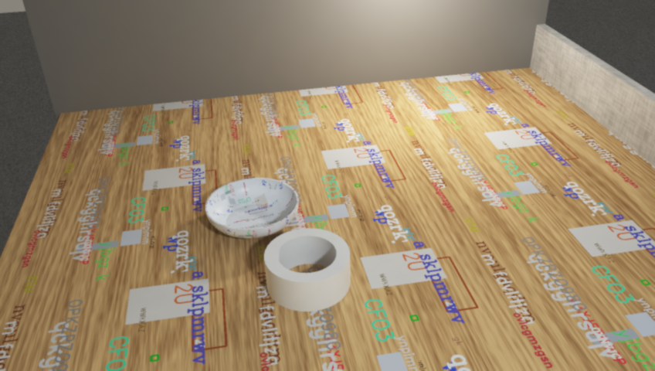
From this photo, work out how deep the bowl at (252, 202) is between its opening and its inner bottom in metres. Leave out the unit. 0.032
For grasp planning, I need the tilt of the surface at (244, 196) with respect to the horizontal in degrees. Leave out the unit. 39
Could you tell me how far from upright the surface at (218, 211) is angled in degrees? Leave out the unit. 50
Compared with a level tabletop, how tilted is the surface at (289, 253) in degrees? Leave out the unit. 90
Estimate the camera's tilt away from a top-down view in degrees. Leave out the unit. 58
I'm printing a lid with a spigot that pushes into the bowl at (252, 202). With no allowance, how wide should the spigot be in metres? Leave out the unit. 0.133
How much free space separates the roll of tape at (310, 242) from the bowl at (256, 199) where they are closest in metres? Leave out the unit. 0.040
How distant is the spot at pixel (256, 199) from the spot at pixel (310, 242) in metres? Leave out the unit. 0.178
